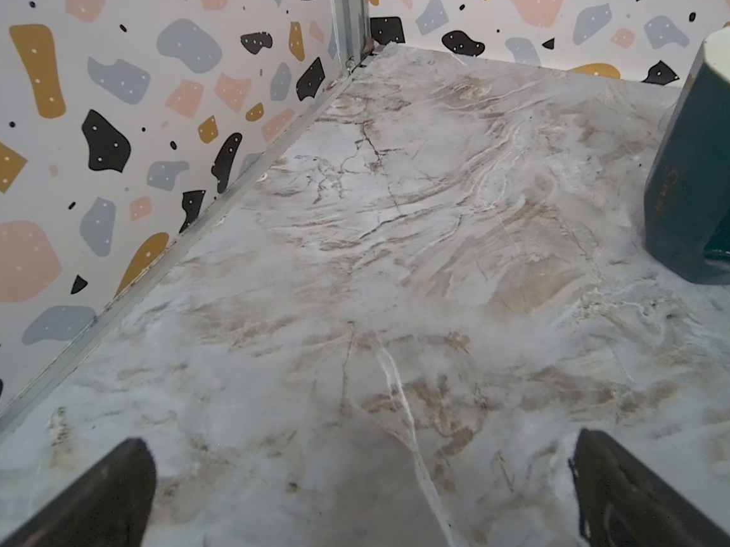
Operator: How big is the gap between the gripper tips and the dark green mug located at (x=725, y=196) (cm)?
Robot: Approx. 21.0 cm
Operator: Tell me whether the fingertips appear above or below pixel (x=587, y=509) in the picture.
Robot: Above
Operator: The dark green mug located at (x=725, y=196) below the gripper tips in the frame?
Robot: No
